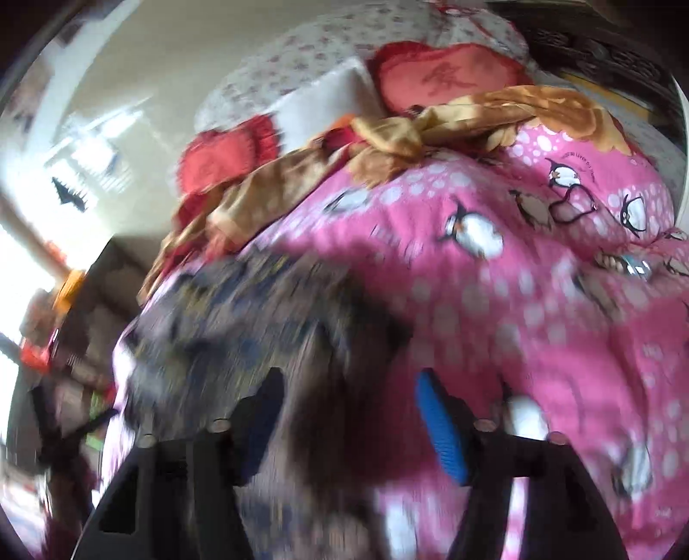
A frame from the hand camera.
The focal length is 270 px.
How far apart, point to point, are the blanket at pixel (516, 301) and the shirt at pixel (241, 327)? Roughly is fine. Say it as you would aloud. Twenty centimetres
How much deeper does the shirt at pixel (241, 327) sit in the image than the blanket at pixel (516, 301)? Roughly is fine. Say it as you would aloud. Five centimetres
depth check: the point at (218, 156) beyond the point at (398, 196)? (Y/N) Y
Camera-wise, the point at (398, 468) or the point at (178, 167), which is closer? The point at (398, 468)
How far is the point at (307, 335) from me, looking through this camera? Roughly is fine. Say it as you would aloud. Fourteen centimetres
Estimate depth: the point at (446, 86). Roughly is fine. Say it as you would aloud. Forty-two centimetres
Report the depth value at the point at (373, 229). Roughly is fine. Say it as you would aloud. Twenty-one centimetres
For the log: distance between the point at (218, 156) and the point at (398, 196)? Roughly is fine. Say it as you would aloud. Sixty-four centimetres
